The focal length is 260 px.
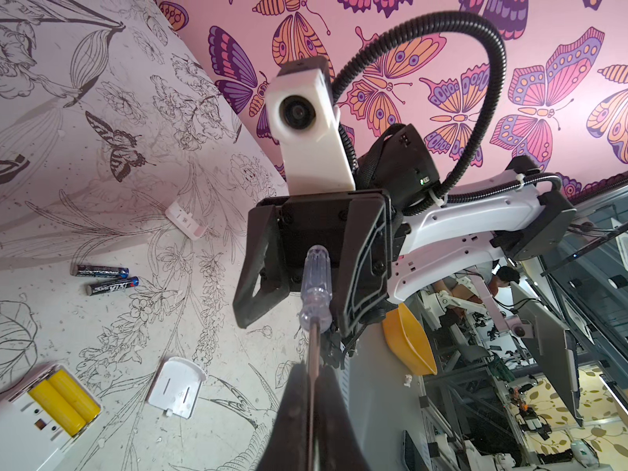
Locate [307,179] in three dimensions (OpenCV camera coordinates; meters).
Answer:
(-0.005, -0.038, 0.192)

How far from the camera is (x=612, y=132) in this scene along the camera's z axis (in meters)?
0.597

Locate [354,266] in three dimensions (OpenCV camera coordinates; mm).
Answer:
(20, 15, 135)

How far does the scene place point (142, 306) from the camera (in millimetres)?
277

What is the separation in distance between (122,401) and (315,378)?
24.1 cm

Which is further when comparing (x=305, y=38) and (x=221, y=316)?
(x=305, y=38)

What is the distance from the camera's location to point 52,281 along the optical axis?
22.5 centimetres

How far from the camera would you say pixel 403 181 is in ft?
0.783

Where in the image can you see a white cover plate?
(176, 392)

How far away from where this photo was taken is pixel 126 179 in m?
0.323

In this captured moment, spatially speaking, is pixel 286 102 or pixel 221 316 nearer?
pixel 286 102

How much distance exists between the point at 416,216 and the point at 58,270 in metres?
0.361

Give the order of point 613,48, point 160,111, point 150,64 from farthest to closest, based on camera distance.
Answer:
point 613,48, point 150,64, point 160,111

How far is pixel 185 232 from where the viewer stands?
0.358m

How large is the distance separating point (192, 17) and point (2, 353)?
70.0 centimetres

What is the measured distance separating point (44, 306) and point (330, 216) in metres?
0.243

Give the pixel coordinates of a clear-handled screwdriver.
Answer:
(314, 285)

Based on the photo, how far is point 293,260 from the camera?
0.675ft

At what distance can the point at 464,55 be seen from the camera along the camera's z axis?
0.569 m
